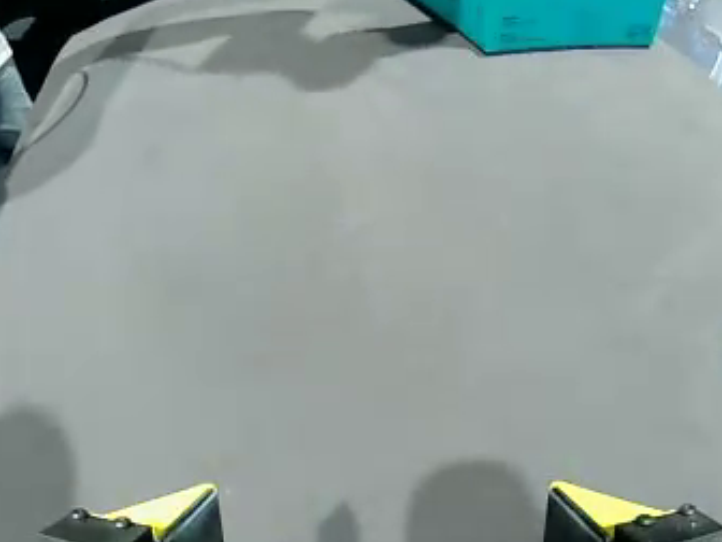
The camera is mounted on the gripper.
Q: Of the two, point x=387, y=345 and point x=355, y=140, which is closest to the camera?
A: point x=387, y=345
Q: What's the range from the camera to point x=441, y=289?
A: 29.6 cm
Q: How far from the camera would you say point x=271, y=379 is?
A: 26.8 cm
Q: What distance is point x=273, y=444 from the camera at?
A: 24.3 cm
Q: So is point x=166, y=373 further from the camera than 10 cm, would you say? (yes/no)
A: yes
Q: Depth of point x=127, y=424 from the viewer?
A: 25.5 cm
